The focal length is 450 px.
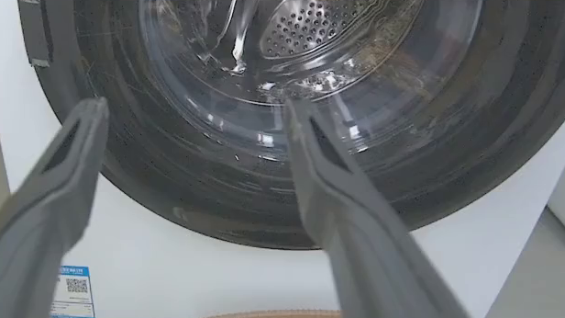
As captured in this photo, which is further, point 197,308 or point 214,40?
point 197,308

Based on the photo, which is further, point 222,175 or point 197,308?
point 197,308

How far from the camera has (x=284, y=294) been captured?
0.613 m

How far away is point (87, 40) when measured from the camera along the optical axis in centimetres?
36.3

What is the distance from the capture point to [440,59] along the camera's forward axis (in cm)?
45.7

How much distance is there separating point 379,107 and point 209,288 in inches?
12.19

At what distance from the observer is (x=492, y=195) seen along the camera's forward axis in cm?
54.6

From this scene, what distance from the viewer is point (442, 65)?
45.7cm

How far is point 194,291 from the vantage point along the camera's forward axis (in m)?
0.597

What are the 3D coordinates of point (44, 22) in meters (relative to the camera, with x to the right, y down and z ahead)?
(-0.193, -0.108, 0.329)

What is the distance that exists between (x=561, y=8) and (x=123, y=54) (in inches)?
14.72

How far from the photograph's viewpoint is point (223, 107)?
1.561ft

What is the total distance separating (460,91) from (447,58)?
36mm

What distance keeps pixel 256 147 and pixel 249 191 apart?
47mm

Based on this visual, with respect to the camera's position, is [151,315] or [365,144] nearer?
[365,144]

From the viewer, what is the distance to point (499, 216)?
1.862 ft

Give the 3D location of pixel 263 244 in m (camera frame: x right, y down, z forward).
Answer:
(-0.023, 0.089, 0.500)

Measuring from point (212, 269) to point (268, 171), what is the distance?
17.3 cm

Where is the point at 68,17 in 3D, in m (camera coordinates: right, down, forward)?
(-0.180, -0.117, 0.343)

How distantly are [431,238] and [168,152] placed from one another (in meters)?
0.326

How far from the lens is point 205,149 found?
45.9 cm
